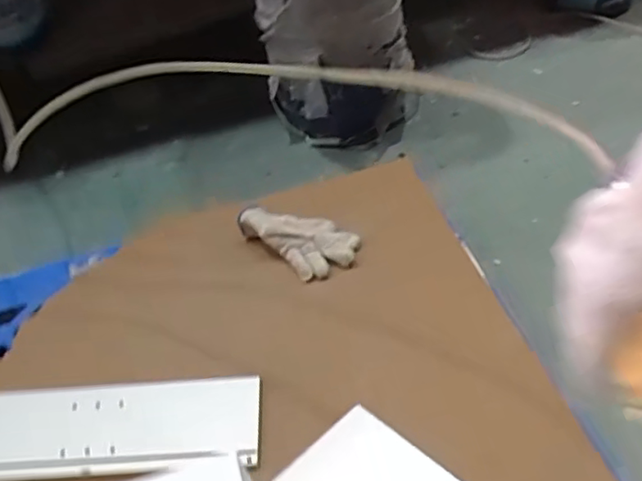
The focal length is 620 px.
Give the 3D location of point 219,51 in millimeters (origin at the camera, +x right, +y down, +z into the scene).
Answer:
(-258, -479, 1555)

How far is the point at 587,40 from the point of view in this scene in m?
1.55

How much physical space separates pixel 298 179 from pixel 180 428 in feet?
2.42

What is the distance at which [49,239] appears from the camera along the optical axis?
4.530 ft

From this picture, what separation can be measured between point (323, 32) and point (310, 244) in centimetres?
45.6

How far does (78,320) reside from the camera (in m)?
0.91

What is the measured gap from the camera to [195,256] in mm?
959

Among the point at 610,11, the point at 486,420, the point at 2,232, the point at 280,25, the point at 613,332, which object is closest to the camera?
the point at 613,332

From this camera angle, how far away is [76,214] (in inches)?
53.43

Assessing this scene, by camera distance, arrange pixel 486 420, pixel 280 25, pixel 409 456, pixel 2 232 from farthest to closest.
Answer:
pixel 2 232 > pixel 280 25 > pixel 486 420 > pixel 409 456

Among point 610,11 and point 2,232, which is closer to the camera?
point 2,232

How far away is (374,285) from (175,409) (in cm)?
34.0

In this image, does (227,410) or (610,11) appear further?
(610,11)

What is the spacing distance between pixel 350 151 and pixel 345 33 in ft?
0.90

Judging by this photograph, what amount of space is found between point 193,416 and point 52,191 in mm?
764

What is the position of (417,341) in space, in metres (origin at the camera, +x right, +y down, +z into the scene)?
(0.136, 0.143, 0.880)

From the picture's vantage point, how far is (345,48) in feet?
4.03

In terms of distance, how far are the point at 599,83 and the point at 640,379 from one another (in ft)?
4.20

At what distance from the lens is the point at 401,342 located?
34.63 inches

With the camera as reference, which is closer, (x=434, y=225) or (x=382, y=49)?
(x=434, y=225)

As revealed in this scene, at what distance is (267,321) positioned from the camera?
892mm

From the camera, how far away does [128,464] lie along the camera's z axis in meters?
0.75

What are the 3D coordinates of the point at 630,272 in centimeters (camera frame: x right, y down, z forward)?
(15.1, 1.6, 30.6)
